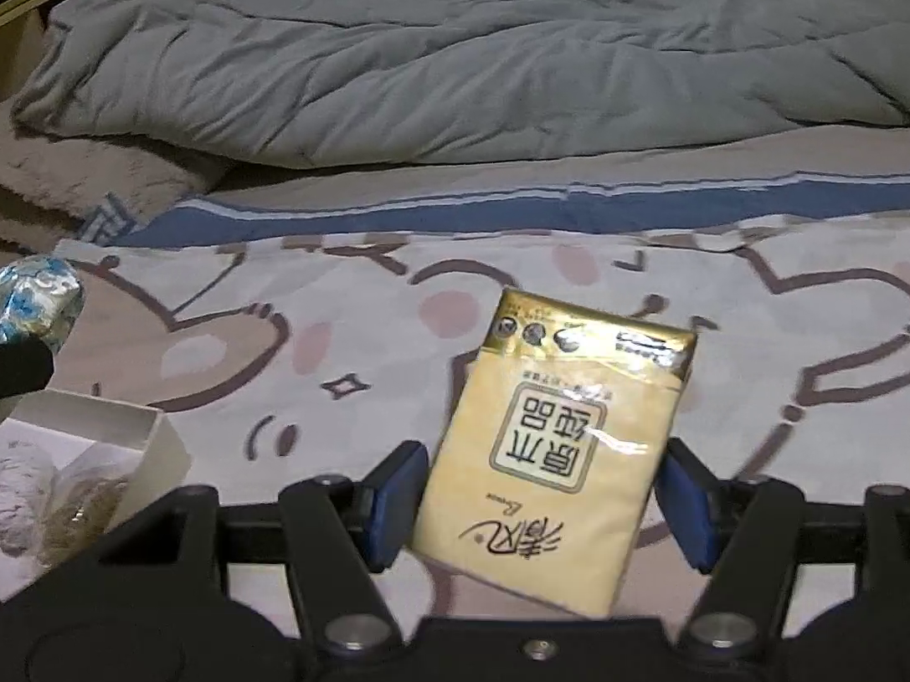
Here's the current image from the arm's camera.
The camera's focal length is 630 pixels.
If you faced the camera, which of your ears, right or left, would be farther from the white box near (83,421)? Left
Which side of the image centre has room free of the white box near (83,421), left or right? Right
